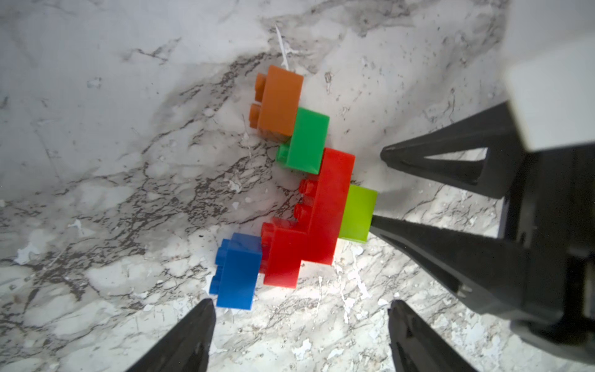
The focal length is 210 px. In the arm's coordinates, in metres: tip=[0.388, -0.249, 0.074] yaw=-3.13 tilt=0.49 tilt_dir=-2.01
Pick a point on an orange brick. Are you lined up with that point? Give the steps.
Orange brick: at (277, 88)
Spot straight below the gripper: (290, 282)
Gap right in the picture ≈ -0.007 m
Gap up in the picture ≈ 0.099 m
Picture right, in the arm's axes = (cos(yaw), sin(yaw)) = (cos(-3.13), sin(-3.13)) = (-1.000, -0.012)
Picture up, in the arm's axes = (-sin(yaw), cos(yaw)) = (0.012, -1.000)
Move = gap right × picture right + gap up × picture up = -0.007 × (-1.000, -0.012) + 0.099 × (0.012, -1.000) = (0.008, -0.099) m
New position = tip + move = (0.388, -0.249) + (0.008, -0.099) = (0.396, -0.348) m
Distance to move = √(0.008² + (-0.099)²) = 0.099 m
Lined up (within 0.02 m)? 0.099 ≥ 0.02, so no
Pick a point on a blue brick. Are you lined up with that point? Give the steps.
Blue brick: at (238, 259)
Spot straight below the gripper: (290, 282)
Gap right in the picture ≈ -0.028 m
Gap up in the picture ≈ 0.015 m
Picture right, in the arm's axes = (cos(yaw), sin(yaw)) = (cos(-3.13), sin(-3.13)) = (-1.000, -0.012)
Picture up, in the arm's axes = (-sin(yaw), cos(yaw)) = (0.012, -1.000)
Move = gap right × picture right + gap up × picture up = -0.028 × (-1.000, -0.012) + 0.015 × (0.012, -1.000) = (0.028, -0.015) m
New position = tip + move = (0.388, -0.249) + (0.028, -0.015) = (0.416, -0.264) m
Distance to move = √(0.028² + (-0.015)²) = 0.032 m
Lined up (within 0.02 m)? 0.032 ≥ 0.02, so no
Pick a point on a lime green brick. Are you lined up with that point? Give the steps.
Lime green brick: at (362, 197)
Spot straight below the gripper: (290, 282)
Gap right in the picture ≈ 0.046 m
Gap up in the picture ≈ 0.044 m
Picture right, in the arm's axes = (cos(yaw), sin(yaw)) = (cos(-3.13), sin(-3.13)) = (-1.000, -0.012)
Picture up, in the arm's axes = (-sin(yaw), cos(yaw)) = (0.012, -1.000)
Move = gap right × picture right + gap up × picture up = 0.046 × (-1.000, -0.012) + 0.044 × (0.012, -1.000) = (-0.045, -0.045) m
New position = tip + move = (0.388, -0.249) + (-0.045, -0.045) = (0.343, -0.294) m
Distance to move = √((-0.045)² + (-0.045)²) = 0.064 m
Lined up (within 0.02 m)? 0.064 ≥ 0.02, so no
